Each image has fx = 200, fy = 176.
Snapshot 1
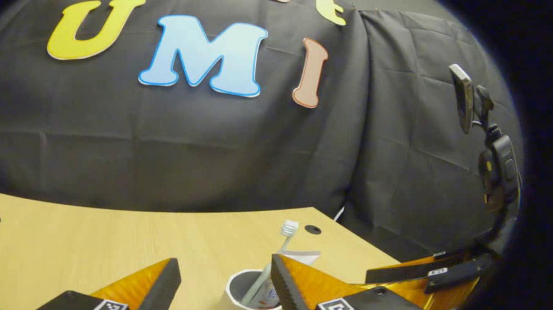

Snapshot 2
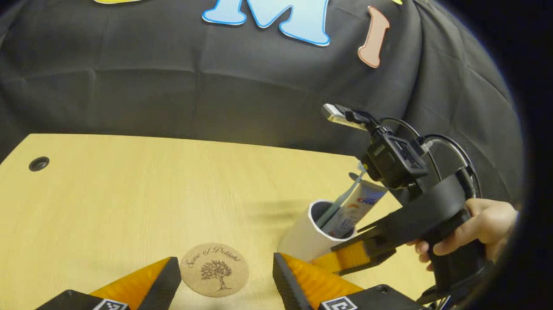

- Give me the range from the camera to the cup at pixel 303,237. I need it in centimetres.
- 29 centimeters
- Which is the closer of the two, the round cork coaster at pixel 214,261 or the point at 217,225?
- the round cork coaster at pixel 214,261
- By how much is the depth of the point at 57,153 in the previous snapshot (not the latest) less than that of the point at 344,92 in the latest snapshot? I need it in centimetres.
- 40 centimeters
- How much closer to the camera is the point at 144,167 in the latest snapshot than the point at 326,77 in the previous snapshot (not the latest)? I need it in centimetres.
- 46 centimeters
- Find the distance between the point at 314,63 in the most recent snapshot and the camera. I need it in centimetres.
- 64 centimeters
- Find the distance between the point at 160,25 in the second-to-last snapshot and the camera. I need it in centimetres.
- 45 centimeters
